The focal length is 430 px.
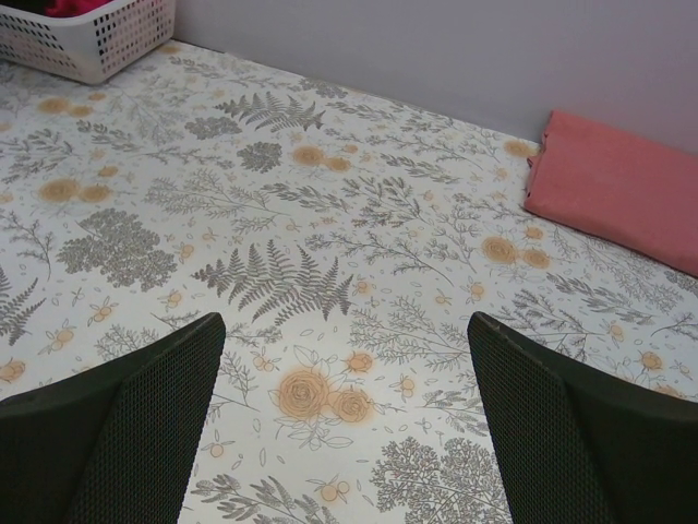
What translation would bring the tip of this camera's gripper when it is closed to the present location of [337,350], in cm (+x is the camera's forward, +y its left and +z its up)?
(23.0, 0.9, -5.5)

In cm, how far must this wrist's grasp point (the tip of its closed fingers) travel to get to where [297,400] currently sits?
22.2

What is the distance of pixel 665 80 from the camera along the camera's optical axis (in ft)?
1.737

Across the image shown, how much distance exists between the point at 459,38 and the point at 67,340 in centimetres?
58.7

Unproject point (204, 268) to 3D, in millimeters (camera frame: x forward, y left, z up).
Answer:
(424, 144, -1)

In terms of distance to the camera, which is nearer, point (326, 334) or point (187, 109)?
point (326, 334)

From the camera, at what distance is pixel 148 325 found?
0.380 metres

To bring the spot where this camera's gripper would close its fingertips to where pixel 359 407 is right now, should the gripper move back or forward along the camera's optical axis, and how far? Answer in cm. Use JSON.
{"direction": "forward", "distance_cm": 19.9}

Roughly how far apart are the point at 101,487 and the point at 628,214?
55.9 cm

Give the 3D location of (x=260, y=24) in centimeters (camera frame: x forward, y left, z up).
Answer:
(68.0, 14.3, 38.8)

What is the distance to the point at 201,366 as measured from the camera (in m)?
0.125

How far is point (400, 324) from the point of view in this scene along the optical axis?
40.1cm

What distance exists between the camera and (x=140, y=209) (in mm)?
468

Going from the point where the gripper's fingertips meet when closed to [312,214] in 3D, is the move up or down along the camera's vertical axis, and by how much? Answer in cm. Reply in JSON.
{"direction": "up", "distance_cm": 7.8}

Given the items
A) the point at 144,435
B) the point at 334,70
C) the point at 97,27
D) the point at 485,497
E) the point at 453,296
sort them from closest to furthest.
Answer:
the point at 144,435 → the point at 485,497 → the point at 453,296 → the point at 97,27 → the point at 334,70

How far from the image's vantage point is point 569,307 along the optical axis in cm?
42.8

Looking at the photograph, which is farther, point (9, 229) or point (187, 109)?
point (187, 109)

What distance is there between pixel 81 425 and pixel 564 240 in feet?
1.674

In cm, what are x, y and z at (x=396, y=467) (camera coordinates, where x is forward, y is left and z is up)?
(32.2, -3.6, -15.2)

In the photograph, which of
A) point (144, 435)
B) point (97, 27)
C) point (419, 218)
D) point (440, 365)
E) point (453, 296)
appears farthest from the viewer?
point (97, 27)

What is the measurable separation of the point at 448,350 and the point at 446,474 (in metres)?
0.105

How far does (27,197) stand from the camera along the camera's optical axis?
0.466m

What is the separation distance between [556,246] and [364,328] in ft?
0.815

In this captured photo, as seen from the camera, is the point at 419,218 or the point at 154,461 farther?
the point at 419,218

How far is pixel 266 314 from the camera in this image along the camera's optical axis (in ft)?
1.302

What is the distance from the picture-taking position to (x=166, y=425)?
4.02 inches

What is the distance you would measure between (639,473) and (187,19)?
2.829 feet
